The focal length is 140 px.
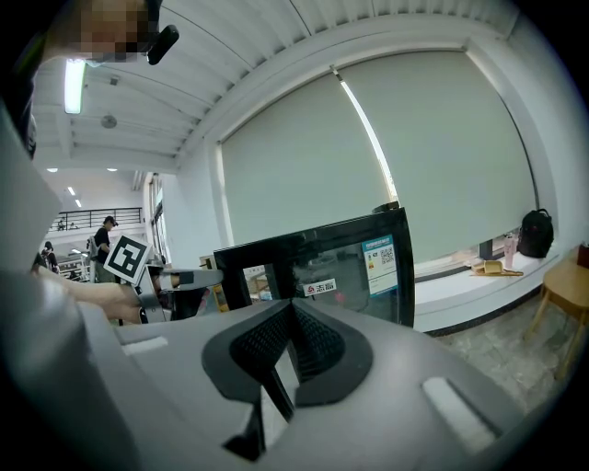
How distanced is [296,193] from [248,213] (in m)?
0.602

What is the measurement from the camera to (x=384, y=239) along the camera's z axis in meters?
0.185

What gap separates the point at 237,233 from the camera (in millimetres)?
1562

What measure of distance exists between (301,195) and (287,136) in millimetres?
597

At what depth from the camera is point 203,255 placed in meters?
1.665

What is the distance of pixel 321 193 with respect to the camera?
1096 mm

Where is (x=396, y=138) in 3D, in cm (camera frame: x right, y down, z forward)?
(74.5, -68.7, 76.1)

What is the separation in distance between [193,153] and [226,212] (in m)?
1.135

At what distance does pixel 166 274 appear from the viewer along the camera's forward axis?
14.9cm

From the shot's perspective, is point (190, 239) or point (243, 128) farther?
point (190, 239)

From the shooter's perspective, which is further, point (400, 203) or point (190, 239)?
point (190, 239)

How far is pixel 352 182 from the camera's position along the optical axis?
981mm

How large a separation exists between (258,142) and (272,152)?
10.07 inches

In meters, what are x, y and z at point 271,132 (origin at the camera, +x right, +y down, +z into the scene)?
(-0.220, -1.011, 1.226)

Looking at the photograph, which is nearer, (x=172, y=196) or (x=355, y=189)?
(x=355, y=189)

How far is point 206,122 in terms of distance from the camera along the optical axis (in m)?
1.307

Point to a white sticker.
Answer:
(318, 287)

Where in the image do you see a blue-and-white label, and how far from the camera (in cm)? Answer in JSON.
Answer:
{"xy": [377, 261], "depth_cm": 18.5}

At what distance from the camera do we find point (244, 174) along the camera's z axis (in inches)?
56.20
